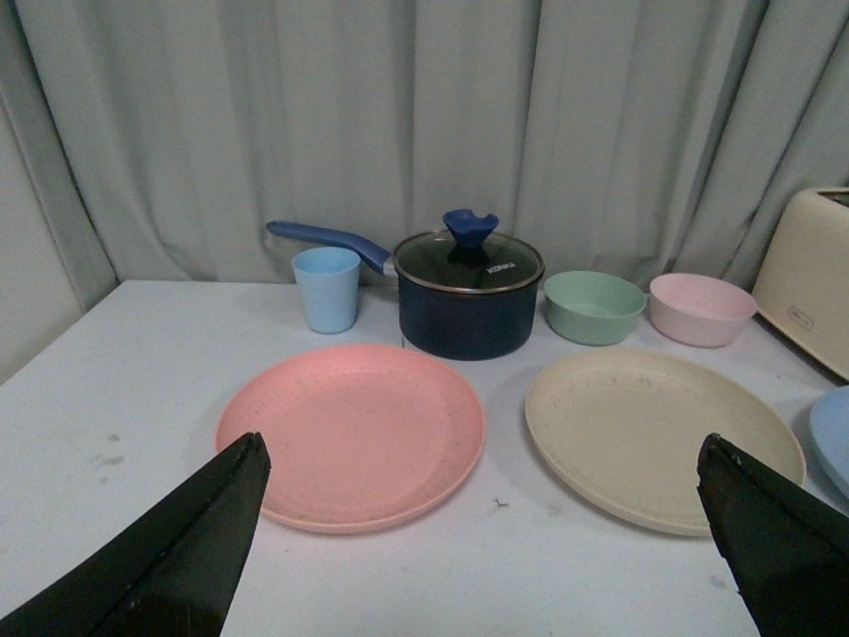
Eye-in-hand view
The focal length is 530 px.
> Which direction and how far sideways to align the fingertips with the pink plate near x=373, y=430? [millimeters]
left: 54
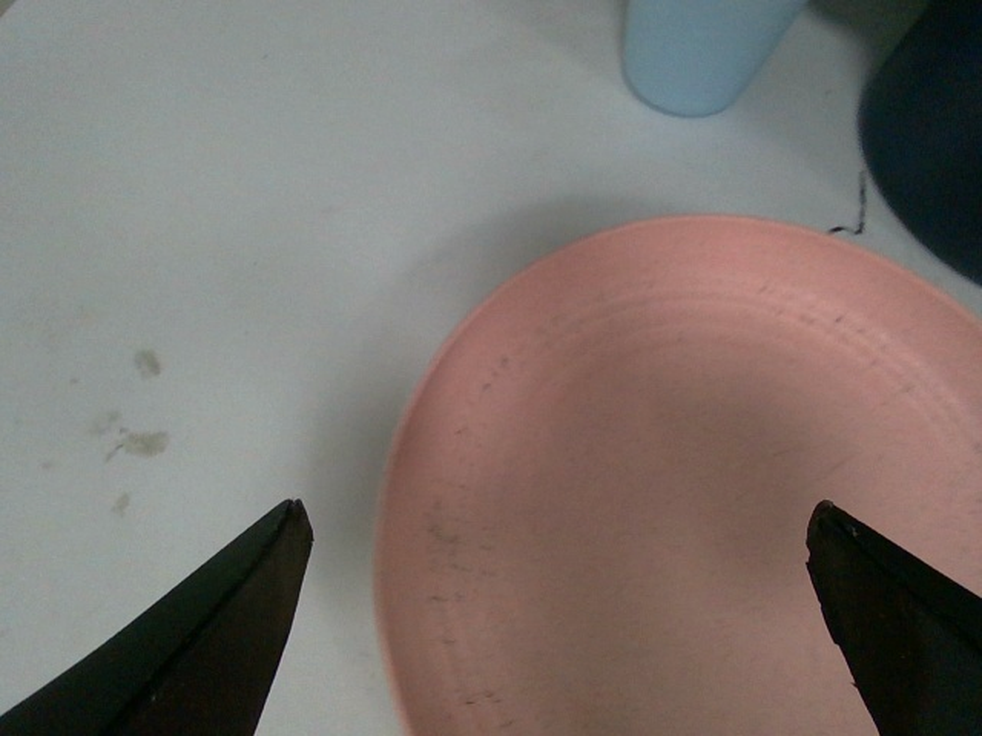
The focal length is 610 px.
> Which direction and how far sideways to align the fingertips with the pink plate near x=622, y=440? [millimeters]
right: 36
